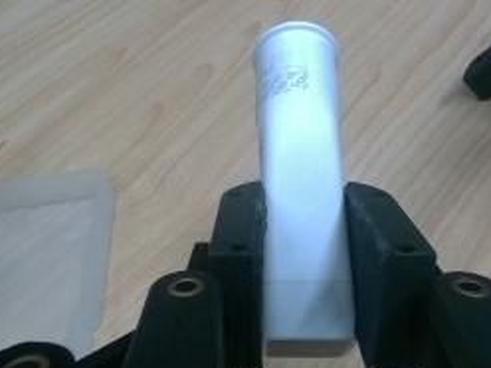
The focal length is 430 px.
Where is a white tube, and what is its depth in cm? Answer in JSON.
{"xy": [307, 295], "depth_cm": 9.1}
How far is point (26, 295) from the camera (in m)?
0.195
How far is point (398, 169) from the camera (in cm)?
21.1
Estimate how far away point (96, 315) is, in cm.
18.6
